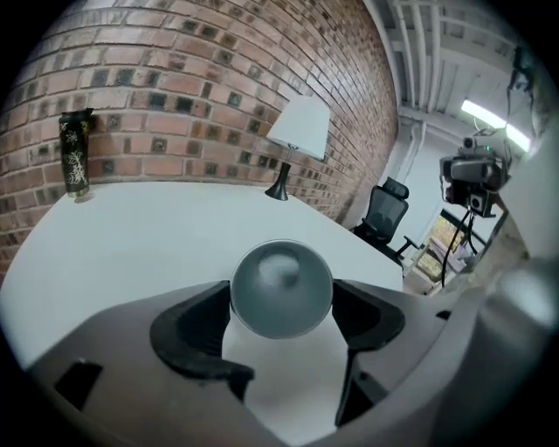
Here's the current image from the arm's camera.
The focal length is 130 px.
**the depth at point (363,159)?**
46.8 inches

**the depth at point (220,126)?**
13.4 inches

**the depth at point (312,218)?**
16.7 inches

**the depth at point (400,216)?**
47.7 inches

**the depth at point (182,124)?**
10.6 inches

**the depth at point (348,246)?**
13.0 inches

**How far away does point (207,199) sit from the point where this was shot?**
12.4 inches

